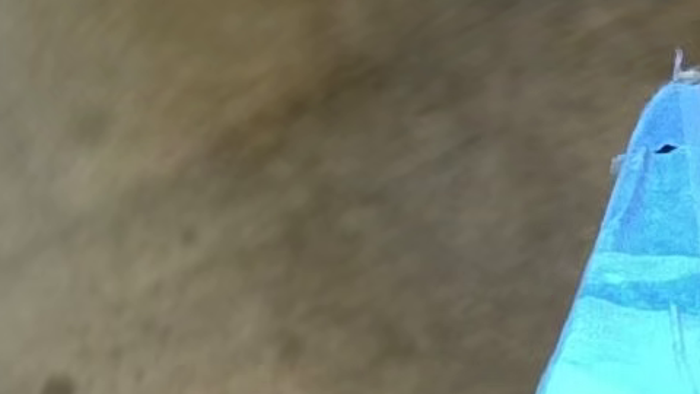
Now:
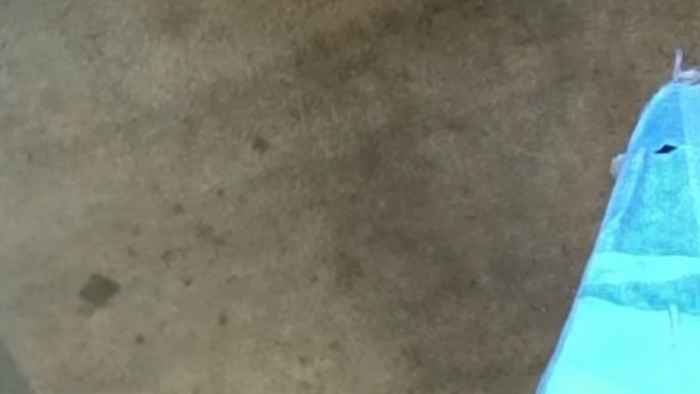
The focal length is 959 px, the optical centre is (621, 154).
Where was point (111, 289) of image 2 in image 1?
[68, 390]
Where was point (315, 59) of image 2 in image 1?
[229, 149]
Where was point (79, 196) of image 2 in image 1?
[25, 305]
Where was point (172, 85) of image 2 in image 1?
[97, 190]
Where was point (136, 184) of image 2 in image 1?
[77, 288]
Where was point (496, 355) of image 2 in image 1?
out of view
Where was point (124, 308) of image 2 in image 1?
out of view
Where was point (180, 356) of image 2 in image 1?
out of view
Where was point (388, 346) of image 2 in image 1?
out of view
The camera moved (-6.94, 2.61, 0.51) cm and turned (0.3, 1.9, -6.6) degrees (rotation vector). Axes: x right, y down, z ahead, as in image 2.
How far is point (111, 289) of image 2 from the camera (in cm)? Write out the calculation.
Match in image 1: (68, 390)
Lens distortion: small
With the camera's turn undone = (68, 390) rotated by (-0.3, -1.9, 6.6) degrees = (0, 332)
Disparity in x = 0 - 111 = -111 px
Pixels from centre = 0 - 621 = -621 px
Depth = (focal length · move right - pixels from centre · move ahead) / disparity = (959 · (-6.94) - (-621) · 0.51) / (-111) = (-6655.46 - (-316.71)) / (-111) = -6338.75 / (-111) = 57.1 cm
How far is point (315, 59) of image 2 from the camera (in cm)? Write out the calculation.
Match in image 1: (229, 149)
Lens distortion: small
With the camera's turn undone = (229, 149) rotated by (-0.3, -1.9, 6.6) degrees = (194, 106)
Disparity in x = 194 - 315 = -121 px
Pixels from centre = 194 - 621 = -427 px
Depth = (focal length · move right - pixels from centre · move ahead) / disparity = (959 · (-6.94) - (-427) · 0.51) / (-121) = (-6655.46 - (-217.77)) / (-121) = -6437.69 / (-121) = 53.2 cm
